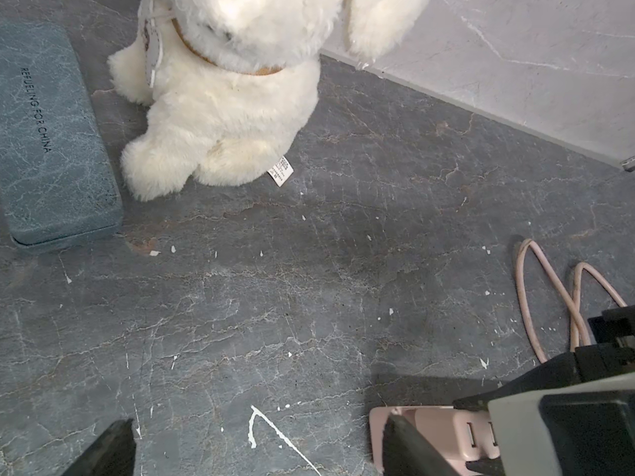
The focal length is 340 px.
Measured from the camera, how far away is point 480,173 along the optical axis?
19.34 inches

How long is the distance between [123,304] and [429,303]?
11.06 inches

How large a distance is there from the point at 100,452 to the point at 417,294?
317 millimetres

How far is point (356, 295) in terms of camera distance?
31.6cm

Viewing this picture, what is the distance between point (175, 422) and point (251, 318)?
0.085 m

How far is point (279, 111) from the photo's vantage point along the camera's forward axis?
236 mm

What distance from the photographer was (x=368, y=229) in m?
0.355

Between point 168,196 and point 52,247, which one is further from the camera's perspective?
point 168,196

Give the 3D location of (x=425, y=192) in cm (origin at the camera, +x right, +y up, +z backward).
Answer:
(11.9, 4.8, -42.0)

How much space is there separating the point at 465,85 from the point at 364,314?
395 mm

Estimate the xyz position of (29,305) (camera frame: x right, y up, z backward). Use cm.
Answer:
(-18.3, -4.0, -18.5)

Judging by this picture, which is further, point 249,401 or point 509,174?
point 509,174

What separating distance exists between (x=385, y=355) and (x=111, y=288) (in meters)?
0.229

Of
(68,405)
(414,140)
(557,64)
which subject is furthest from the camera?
(557,64)

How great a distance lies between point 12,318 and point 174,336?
9.9 cm

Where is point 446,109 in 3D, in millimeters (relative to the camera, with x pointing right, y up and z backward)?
(171, 165, -512)

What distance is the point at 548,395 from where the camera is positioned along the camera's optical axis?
0.126 metres

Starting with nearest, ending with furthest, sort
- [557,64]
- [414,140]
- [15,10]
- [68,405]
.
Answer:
[68,405], [15,10], [414,140], [557,64]

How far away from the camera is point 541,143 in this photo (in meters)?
0.608

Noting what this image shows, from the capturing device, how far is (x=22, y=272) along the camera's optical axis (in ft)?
0.620

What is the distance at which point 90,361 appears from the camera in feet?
0.629

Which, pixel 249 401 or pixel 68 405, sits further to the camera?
pixel 249 401

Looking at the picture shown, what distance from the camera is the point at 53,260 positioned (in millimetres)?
201
